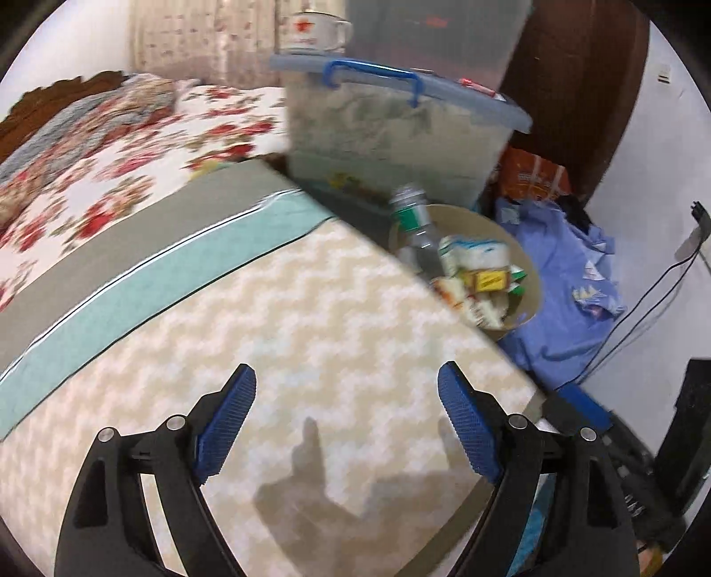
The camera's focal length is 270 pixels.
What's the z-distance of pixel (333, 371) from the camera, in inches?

7.6 inches

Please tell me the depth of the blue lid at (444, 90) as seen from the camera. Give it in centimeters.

27.5 centimeters

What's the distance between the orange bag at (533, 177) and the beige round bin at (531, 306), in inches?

34.4 inches

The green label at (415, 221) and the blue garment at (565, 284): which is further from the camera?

the blue garment

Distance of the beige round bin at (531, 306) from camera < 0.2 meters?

no

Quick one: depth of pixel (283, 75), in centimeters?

37.2 centimeters

